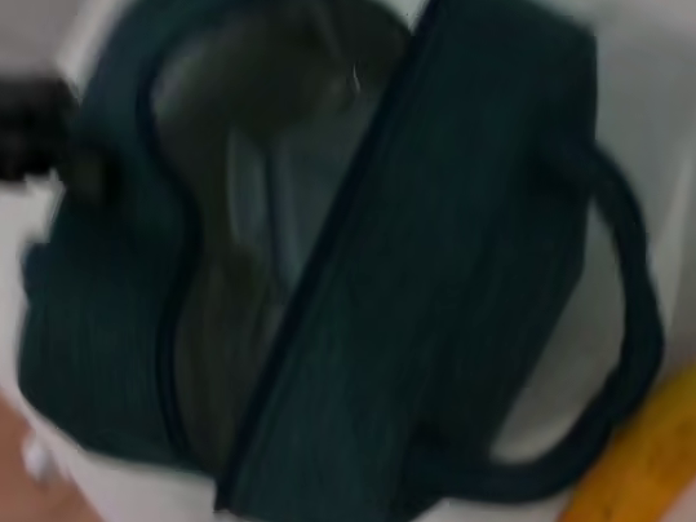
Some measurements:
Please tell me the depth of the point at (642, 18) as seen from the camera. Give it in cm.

31.9

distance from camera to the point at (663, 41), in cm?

31.3

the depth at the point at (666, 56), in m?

0.311

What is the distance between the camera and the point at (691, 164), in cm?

29.8

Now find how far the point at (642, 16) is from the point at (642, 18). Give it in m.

0.001

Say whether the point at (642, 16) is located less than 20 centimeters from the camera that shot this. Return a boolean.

false

